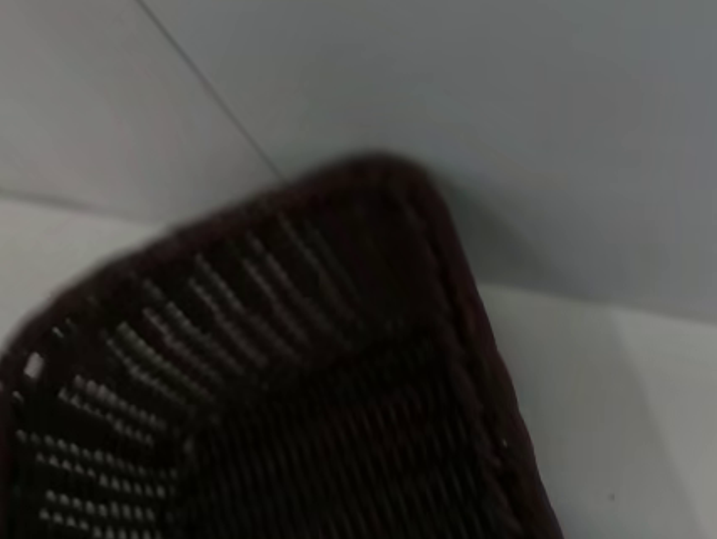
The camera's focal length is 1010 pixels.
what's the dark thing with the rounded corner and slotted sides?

It's a woven basket.

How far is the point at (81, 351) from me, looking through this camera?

43.2 centimeters

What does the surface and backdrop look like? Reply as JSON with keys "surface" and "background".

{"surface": "plain white", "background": "pale grey-white panels with a thin seam"}

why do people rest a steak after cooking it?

Resting helps the meat hold on to its juices when it's cut.

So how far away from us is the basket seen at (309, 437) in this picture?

45.5 centimeters

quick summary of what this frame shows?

A blurry close view of part of a dark woven basket on a white surface, next to plain pale panels.

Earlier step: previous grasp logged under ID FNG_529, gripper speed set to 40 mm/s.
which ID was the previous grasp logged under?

The previous grasp was logged under FNG_529.

